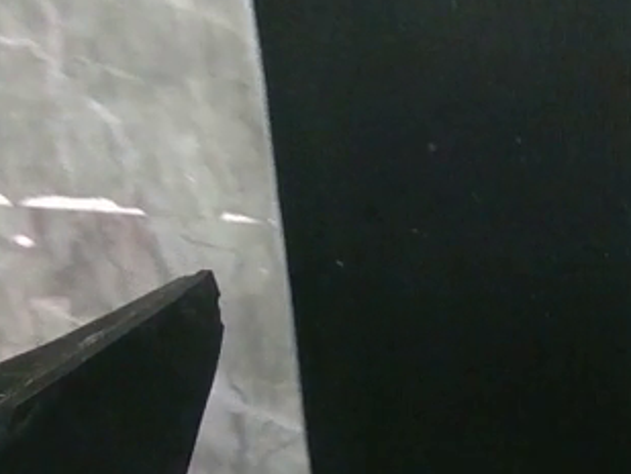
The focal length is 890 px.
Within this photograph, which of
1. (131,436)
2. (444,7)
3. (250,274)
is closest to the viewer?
(131,436)

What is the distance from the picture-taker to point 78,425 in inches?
4.35

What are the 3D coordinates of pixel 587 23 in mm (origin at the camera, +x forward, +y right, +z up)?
(147, 47, 37)

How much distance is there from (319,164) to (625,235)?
56mm

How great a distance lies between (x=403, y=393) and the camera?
0.544ft

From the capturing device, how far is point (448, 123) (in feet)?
0.507

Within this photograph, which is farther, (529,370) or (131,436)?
(529,370)

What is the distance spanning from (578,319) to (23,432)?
0.096 meters

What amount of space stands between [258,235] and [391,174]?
0.045m

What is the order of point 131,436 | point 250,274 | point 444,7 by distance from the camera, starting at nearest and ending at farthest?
point 131,436
point 444,7
point 250,274

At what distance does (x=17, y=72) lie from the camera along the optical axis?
0.194 m

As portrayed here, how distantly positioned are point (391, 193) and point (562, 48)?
40 millimetres

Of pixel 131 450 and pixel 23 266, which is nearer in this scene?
pixel 131 450

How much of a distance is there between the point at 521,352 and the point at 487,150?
38 millimetres

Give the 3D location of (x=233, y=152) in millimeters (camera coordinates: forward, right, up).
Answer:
(191, -16, 18)

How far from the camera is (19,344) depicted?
0.681 feet

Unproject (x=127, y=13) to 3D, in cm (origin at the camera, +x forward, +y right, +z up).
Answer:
(18.8, -3.7, 4.5)

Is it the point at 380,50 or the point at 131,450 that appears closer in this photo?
the point at 131,450

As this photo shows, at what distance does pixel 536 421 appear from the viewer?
0.162m

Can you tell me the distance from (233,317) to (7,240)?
0.050m

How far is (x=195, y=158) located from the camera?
193mm

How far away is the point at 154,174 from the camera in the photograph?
7.66 inches

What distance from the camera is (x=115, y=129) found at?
7.62 inches
